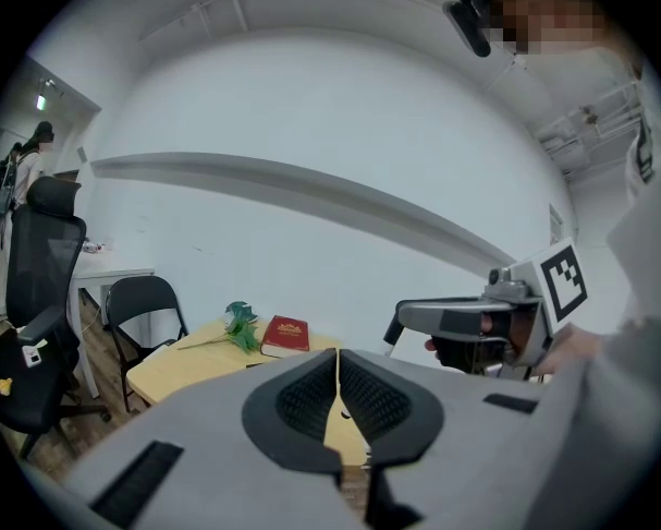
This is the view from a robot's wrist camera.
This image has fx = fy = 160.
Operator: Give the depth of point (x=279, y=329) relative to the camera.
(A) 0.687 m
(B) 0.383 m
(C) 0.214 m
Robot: (A)
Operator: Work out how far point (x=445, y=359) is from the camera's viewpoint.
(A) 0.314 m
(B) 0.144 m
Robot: (B)
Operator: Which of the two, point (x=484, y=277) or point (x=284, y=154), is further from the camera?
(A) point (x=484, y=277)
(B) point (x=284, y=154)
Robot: (A)
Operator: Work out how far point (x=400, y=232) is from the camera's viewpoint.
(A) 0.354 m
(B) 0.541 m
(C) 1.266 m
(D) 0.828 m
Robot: (D)
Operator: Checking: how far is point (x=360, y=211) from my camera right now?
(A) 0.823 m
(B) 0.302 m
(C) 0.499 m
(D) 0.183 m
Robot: (A)
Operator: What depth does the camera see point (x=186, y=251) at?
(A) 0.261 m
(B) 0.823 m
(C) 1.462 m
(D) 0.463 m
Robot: (B)
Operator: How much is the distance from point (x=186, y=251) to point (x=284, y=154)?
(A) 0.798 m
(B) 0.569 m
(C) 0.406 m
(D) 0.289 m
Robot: (A)
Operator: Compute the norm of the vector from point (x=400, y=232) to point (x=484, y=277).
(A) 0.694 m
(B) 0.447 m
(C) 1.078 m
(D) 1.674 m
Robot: (A)
